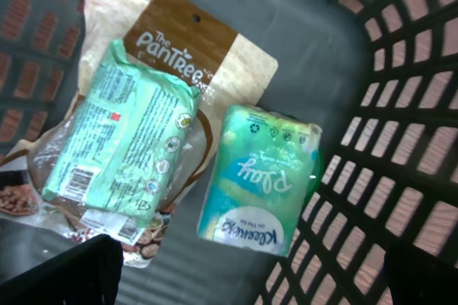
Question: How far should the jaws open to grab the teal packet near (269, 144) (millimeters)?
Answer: 50

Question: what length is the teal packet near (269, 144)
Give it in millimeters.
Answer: 72

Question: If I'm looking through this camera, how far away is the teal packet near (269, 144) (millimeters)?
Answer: 140

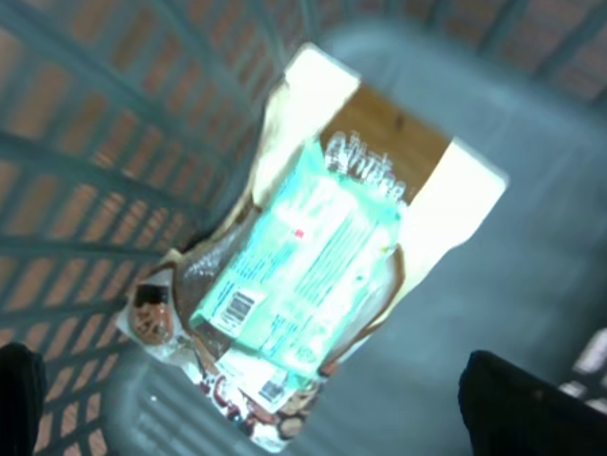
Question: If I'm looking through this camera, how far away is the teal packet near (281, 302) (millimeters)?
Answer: 248

